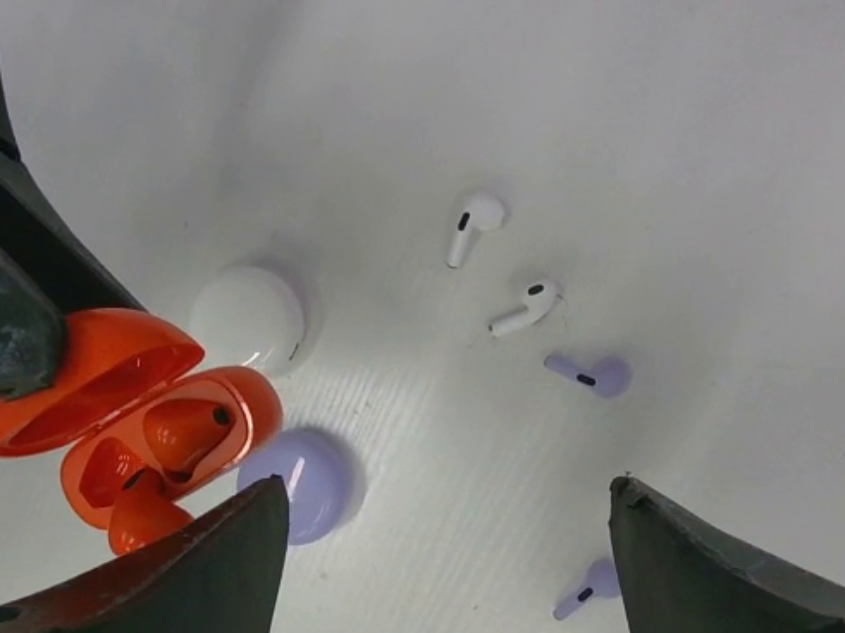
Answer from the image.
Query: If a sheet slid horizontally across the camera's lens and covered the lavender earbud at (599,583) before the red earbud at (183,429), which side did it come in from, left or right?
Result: right
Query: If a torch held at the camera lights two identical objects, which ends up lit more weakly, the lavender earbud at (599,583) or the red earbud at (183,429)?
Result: the lavender earbud
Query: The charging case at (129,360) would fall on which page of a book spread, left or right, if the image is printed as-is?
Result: left
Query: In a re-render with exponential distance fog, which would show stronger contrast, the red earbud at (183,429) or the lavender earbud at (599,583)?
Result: the red earbud
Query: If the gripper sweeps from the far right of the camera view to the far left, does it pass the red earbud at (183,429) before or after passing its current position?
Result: after
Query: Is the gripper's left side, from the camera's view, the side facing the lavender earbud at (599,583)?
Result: no
